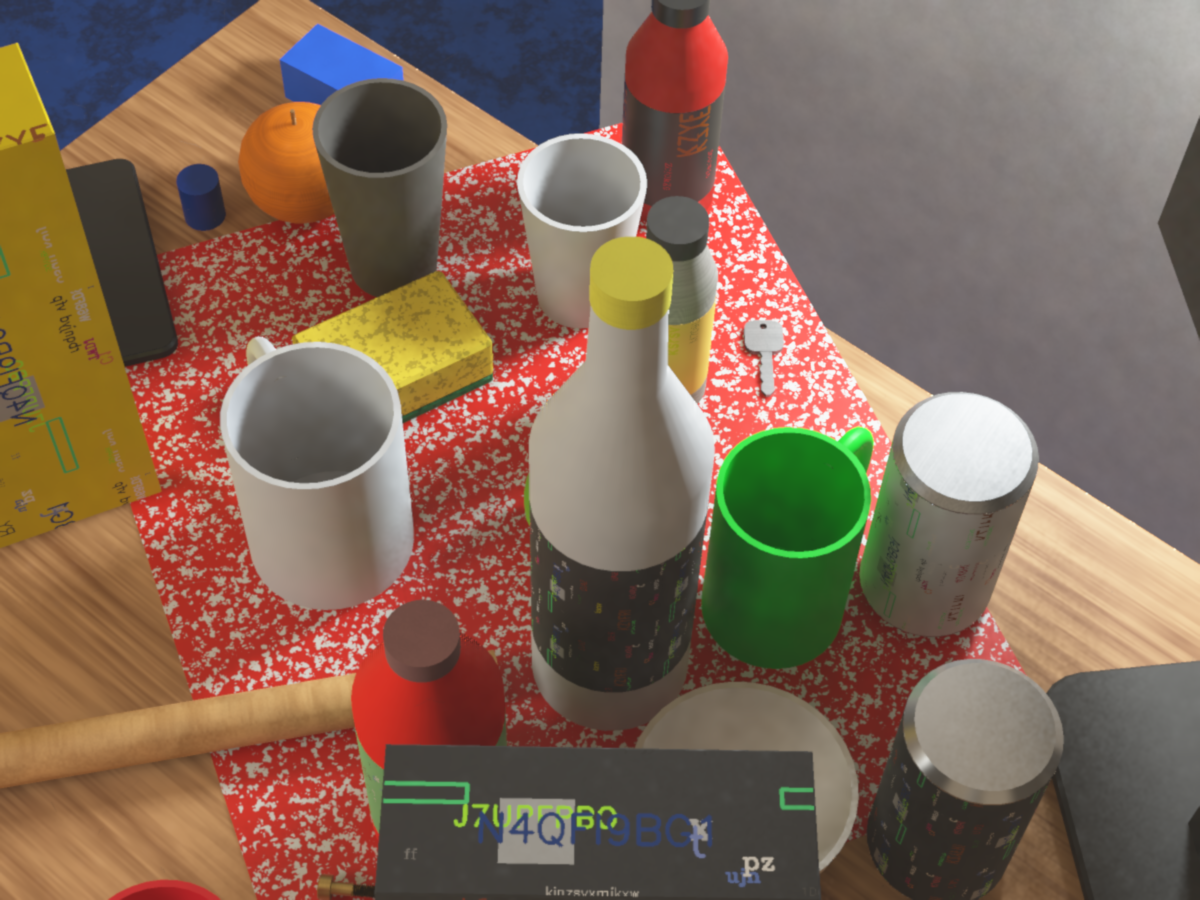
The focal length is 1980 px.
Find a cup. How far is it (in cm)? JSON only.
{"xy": [579, 198], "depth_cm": 106.3}
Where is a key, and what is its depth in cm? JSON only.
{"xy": [764, 348], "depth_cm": 106.9}
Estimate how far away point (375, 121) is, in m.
1.04
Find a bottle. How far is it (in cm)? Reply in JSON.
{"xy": [618, 506], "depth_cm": 78.5}
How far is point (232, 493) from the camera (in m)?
1.01
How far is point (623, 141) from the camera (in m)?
1.09
